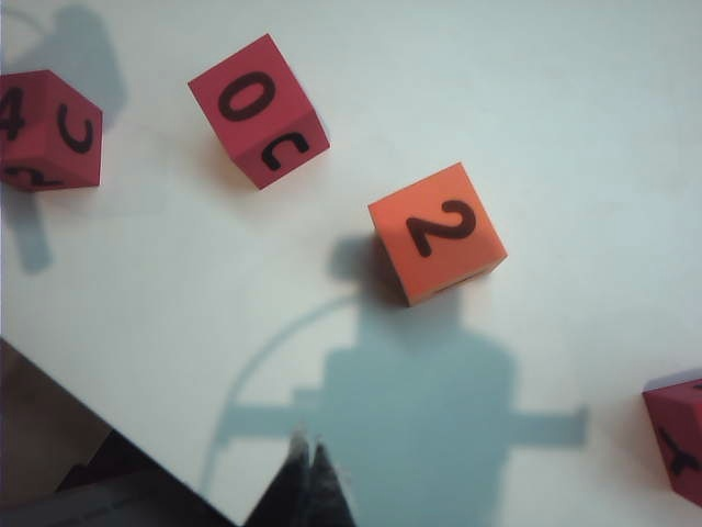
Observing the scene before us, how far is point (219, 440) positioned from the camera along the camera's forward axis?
0.929 feet

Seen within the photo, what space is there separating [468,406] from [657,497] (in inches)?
4.07

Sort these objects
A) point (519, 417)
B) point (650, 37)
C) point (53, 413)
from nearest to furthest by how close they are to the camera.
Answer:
point (519, 417), point (650, 37), point (53, 413)

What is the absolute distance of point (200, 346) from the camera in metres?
0.294

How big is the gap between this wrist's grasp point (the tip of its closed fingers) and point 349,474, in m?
0.194

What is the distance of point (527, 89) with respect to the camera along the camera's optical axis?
29.8cm

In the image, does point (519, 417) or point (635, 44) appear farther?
point (635, 44)

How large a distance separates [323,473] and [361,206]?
0.223m

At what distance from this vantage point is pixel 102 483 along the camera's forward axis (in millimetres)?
724

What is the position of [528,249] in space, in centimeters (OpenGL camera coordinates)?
(9.7, 0.7, -28.3)

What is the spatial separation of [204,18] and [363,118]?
12.9 centimetres

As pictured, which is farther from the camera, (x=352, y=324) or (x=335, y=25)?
(x=335, y=25)

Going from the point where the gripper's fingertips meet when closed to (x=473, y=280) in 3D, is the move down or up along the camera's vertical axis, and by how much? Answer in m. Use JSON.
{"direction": "up", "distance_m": 0.027}

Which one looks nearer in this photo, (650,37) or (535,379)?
(535,379)

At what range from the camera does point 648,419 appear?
262 mm

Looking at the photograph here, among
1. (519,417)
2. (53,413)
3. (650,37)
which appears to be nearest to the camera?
(519,417)

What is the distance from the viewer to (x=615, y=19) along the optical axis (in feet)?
0.980

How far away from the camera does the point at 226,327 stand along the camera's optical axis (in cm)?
29.4

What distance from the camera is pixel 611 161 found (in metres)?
0.285

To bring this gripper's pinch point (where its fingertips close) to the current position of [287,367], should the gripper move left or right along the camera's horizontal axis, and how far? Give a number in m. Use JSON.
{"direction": "left", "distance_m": 0.031}

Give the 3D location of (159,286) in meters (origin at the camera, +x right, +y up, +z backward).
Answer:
(-0.120, -0.015, -0.303)

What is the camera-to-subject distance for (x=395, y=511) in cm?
26.7

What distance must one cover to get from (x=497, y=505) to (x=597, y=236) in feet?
0.508

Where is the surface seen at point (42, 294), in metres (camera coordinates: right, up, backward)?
(-0.195, -0.020, -0.310)

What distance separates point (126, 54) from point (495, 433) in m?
0.329

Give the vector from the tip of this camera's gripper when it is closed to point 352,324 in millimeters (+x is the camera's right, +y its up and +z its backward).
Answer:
(6, 1, -191)

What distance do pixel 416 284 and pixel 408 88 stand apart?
0.137 meters
